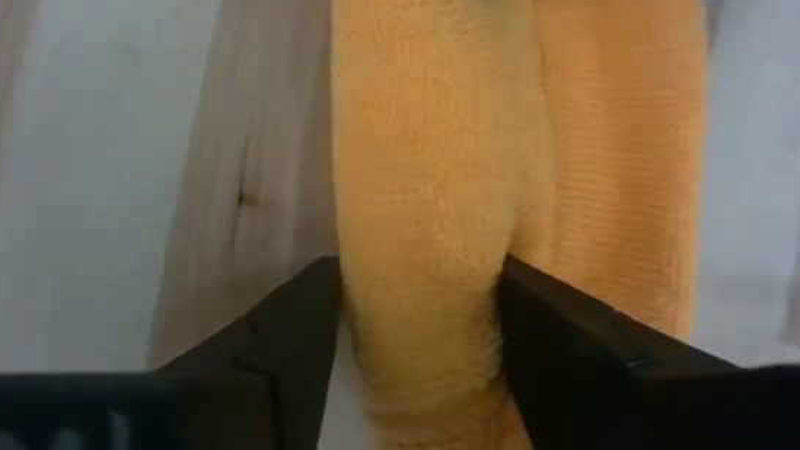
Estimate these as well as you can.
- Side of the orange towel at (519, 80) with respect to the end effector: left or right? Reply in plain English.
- Right, I think.
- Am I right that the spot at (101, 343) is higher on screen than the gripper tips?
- No.
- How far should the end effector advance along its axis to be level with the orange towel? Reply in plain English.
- Looks like 0.011 m.
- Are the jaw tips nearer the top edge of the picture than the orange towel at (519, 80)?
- No.
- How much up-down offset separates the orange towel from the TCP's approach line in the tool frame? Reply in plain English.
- Looks like 0.042 m up.
